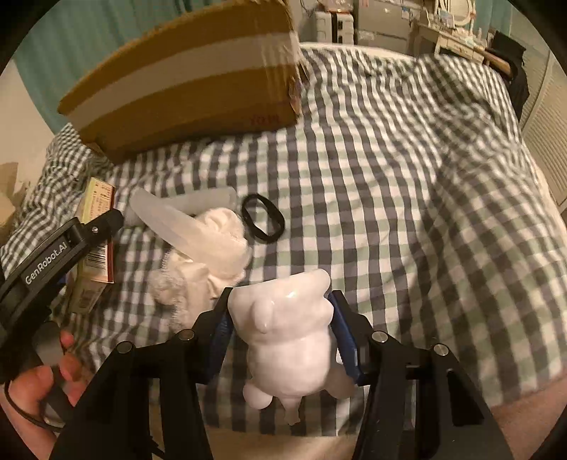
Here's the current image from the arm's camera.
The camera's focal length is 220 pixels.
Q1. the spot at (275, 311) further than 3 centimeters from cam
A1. yes

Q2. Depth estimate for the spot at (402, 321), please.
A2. about 12.0 centimeters

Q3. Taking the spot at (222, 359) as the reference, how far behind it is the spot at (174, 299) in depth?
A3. about 4.8 centimeters

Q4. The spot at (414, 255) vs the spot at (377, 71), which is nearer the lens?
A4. the spot at (414, 255)

